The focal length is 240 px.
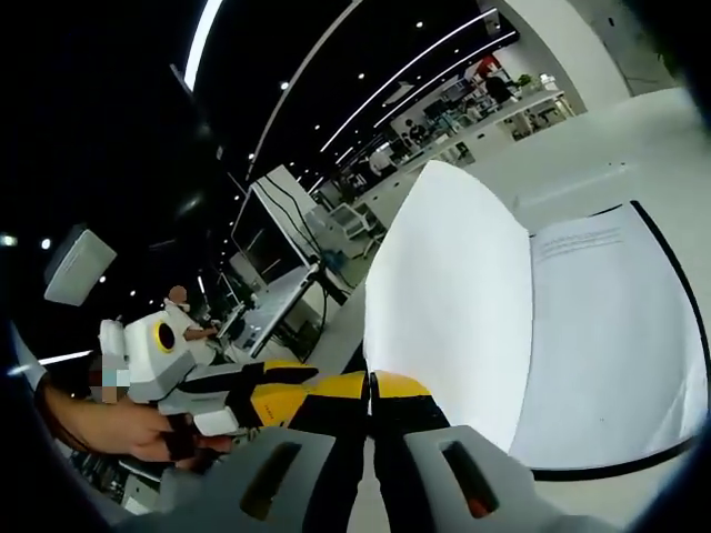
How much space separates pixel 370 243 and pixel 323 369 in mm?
3112

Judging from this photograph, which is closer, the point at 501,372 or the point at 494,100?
the point at 501,372

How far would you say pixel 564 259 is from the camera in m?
0.199

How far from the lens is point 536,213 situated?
32.2 centimetres

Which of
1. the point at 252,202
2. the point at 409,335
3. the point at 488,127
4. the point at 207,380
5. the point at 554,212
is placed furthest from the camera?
the point at 488,127

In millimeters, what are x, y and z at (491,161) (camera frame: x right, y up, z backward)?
(476, 415, -721)

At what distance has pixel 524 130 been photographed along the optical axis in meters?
2.896

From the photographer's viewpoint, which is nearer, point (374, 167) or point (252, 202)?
point (252, 202)

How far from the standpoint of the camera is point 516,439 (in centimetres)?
11.5

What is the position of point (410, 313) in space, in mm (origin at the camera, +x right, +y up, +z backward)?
(27, -25, -134)

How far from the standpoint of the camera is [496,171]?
614 mm

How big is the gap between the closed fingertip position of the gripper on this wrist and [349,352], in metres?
0.300

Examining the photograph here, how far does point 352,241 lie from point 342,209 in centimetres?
55.1

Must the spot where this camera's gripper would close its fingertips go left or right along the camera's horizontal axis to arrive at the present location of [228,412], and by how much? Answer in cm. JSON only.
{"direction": "left", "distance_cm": 9.8}

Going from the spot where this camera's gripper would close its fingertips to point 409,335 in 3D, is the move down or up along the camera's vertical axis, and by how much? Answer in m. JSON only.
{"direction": "up", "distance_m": 0.025}

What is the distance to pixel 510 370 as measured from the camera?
0.476 feet

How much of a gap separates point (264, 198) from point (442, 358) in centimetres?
49.3

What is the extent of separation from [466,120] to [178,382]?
4.652 metres

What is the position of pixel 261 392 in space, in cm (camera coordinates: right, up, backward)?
(-7.3, -8.5, -13.8)

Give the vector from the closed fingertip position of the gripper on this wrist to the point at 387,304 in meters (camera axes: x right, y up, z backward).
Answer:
(0.009, 0.043, -0.008)

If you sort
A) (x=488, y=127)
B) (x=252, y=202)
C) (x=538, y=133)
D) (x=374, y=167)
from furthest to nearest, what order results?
(x=374, y=167), (x=488, y=127), (x=538, y=133), (x=252, y=202)

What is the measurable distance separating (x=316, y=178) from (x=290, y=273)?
505.0cm

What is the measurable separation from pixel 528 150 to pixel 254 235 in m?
0.891

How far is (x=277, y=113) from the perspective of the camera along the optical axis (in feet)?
8.682

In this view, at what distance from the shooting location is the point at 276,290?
630 mm

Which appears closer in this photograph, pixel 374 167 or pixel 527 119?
pixel 527 119

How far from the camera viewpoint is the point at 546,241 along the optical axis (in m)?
0.242
